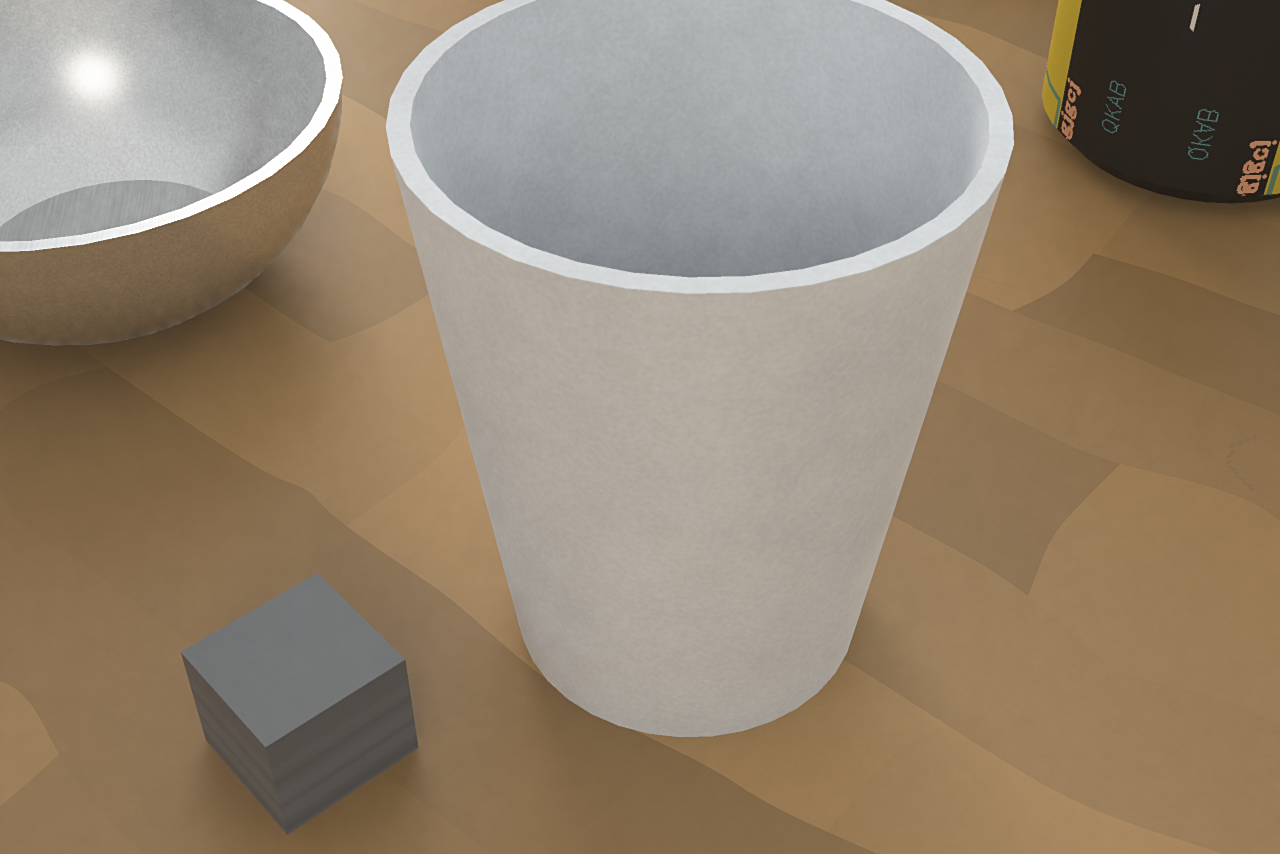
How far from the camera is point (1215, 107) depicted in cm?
33.8

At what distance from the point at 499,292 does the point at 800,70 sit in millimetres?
74

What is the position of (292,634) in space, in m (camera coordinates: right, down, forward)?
(-0.051, 0.030, 0.238)

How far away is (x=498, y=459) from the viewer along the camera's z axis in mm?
220

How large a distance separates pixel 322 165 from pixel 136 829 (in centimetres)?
13.1

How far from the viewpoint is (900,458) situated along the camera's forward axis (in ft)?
0.73

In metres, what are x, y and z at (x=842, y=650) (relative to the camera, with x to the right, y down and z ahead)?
(0.032, 0.035, 0.255)

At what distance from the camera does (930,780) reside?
24.4 cm

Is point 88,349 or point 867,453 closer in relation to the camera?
point 867,453

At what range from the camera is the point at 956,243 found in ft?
0.63

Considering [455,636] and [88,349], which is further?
[88,349]

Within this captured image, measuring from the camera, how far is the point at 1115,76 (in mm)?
347

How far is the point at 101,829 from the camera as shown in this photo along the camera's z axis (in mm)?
237

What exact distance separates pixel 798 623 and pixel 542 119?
0.271ft

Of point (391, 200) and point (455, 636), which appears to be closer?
point (455, 636)

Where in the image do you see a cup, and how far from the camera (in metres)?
(695, 403), 0.192 metres

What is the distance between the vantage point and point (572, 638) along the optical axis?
0.24m
